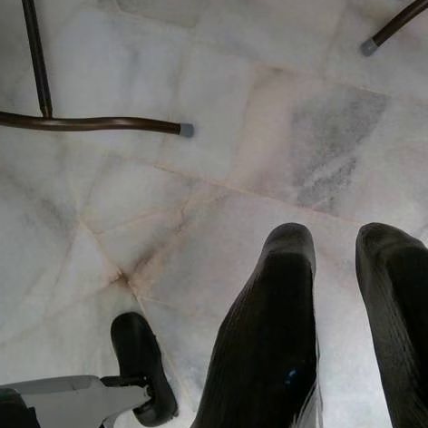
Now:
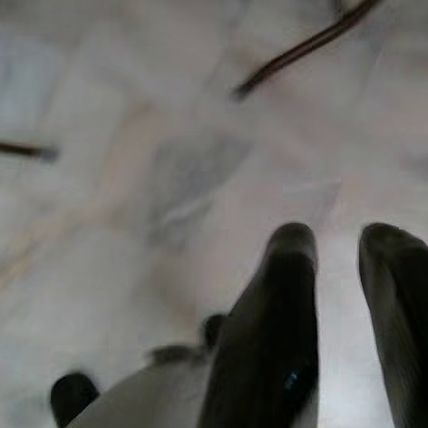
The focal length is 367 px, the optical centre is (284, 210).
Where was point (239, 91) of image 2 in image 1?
[367, 44]
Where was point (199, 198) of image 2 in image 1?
[343, 155]
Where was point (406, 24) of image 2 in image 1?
out of view
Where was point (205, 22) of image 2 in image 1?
out of view
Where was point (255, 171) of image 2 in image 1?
[397, 124]
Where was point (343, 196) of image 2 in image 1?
out of view
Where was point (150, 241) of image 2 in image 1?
[300, 202]
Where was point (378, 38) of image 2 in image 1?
out of view
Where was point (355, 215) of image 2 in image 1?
out of view
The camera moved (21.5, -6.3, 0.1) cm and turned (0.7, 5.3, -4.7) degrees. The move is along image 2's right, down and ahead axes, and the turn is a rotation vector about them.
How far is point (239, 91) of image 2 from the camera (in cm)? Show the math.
Match in image 1: (367, 44)
Lens distortion: small
Without the rotation = (367, 44) rotated by (-0.7, -5.3, 4.7) degrees = (344, 58)
Disparity in x = 344 - 239 = 105 px
Pixels from centre = 344 - 284 = 60 px
Depth = (focal length * move right - pixels from centre * move ahead) / disparity = (367 * 21.5 - 60 * 0.1) / 105 = (7890.5 - 6) / 105 = 7884.5 / 105 = 75.1 cm
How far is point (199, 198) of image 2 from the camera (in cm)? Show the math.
Match in image 1: (343, 155)
Lens distortion: small
Without the rotation = (343, 155) rotated by (-0.7, -5.3, 4.7) degrees = (313, 164)
Disparity in x = 313 - 199 = 114 px
Pixels from centre = 313 - 284 = 29 px
Depth = (focal length * move right - pixels from centre * move ahead) / disparity = (367 * 21.5 - 29 * 0.1) / 114 = (7890.5 - 2.9) / 114 = 7887.6 / 114 = 69.2 cm
